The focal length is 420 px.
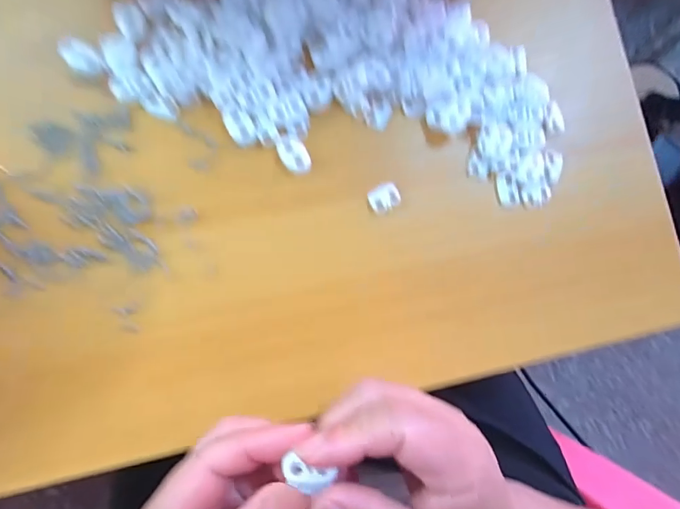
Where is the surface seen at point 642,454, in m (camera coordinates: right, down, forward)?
(0.591, 0.391, 0.810)

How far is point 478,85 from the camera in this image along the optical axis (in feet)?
0.85

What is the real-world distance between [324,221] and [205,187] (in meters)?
0.07

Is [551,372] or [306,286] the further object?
[551,372]

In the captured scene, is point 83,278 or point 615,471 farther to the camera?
point 615,471

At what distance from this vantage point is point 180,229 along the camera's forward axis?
0.767ft

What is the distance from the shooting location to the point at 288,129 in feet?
0.81

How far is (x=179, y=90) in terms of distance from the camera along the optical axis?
0.24 meters

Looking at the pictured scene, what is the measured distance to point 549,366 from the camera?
0.81 meters

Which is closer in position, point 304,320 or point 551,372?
point 304,320

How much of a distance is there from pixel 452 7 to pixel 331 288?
0.647 ft

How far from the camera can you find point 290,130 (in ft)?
0.81

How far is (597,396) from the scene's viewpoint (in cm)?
81.2

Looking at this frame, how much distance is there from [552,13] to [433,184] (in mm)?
186

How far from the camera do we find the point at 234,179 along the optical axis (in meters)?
0.24

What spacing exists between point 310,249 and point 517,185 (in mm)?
135

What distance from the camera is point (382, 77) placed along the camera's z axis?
0.25m

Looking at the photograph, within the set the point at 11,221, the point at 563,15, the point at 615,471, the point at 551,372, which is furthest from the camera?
the point at 551,372

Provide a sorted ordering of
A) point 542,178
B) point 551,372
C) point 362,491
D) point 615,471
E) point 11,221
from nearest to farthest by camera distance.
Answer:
point 362,491 < point 11,221 < point 542,178 < point 615,471 < point 551,372

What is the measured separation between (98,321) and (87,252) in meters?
0.04

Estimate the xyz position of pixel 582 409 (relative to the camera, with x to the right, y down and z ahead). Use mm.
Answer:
(474, 303, 811)

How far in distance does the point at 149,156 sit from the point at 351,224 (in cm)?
12.3

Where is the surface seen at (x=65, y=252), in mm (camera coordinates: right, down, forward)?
(-151, -1, 229)
